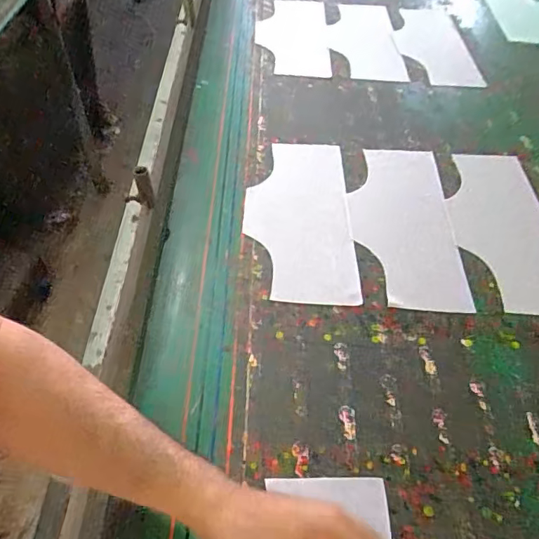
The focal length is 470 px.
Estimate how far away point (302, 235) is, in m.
0.675
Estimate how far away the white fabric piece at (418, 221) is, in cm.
68.4
